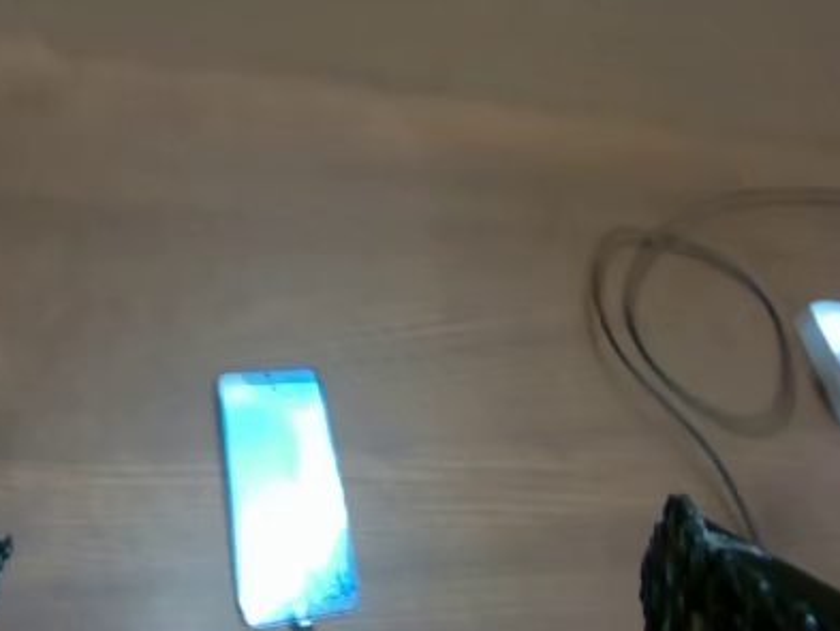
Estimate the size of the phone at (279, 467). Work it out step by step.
Physical span ≈ 16.7 cm
Endpoints: (266, 372), (302, 622)
Span in pixels = √((302 - 266)² + (622 - 372)²) = 253 px
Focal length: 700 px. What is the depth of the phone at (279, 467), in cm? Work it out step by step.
Depth = focal length × physical span / span in pixels = 700 × 16.7 / 253 = 46.2 cm
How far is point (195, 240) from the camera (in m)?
0.547
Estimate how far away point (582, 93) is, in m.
0.733
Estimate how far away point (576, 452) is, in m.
0.543
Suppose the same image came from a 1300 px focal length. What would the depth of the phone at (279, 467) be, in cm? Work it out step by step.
Depth = focal length × physical span / span in pixels = 1300 × 16.7 / 253 = 85.8 cm
